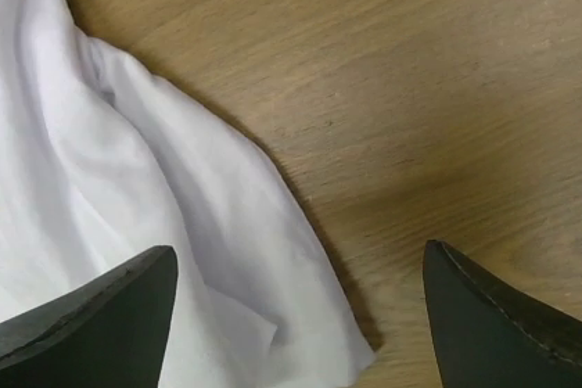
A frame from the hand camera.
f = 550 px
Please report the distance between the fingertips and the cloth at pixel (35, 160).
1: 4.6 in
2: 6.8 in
1
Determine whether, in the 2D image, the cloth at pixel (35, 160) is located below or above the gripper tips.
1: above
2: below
1
